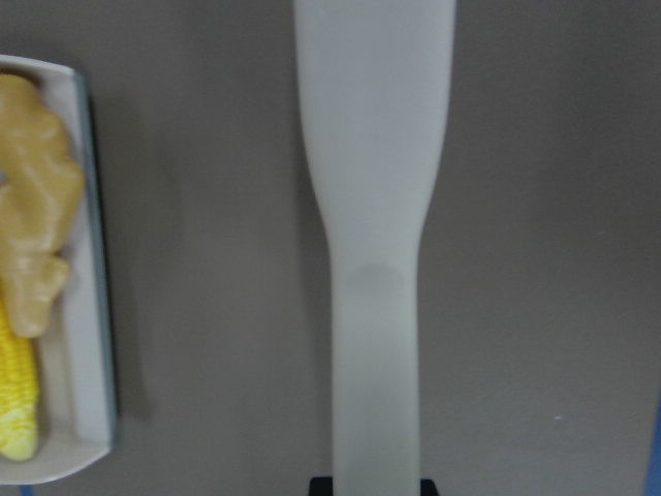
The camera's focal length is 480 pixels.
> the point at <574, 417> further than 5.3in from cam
yes
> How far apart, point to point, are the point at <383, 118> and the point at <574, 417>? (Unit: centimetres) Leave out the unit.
21.0
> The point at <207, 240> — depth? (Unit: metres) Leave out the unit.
0.262
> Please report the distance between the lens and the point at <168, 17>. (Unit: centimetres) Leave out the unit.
23.5
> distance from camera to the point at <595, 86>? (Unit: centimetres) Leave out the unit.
21.7
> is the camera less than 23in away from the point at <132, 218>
yes
